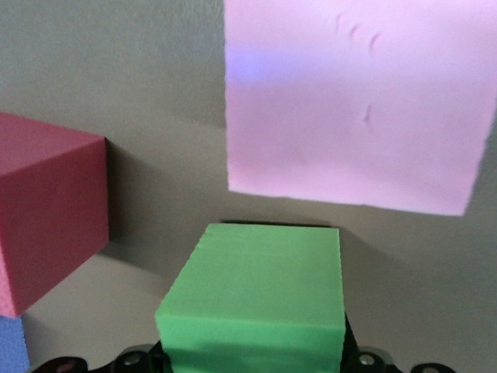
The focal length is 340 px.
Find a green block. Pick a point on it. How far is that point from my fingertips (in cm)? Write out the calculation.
Where the fingertips would meet: pixel (264, 336), depth ≈ 16.4 cm
Green block: pixel (251, 315), depth ≈ 11.0 cm
Forward = object depth - fingertip depth = 11.0 - 16.4 = -5.4 cm
Right of the fingertips ≈ -0.1 cm
Down from the fingertips ≈ -2.7 cm
Straight-line distance = √(forward² + right² + down²) = √((-5.4)² + (-0.1)² + (-2.7)²) = 6.0 cm
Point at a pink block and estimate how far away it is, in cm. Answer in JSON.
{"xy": [54, 202], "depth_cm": 13.7}
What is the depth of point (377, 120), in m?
0.080
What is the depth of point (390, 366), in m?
0.118
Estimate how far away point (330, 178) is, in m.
0.088
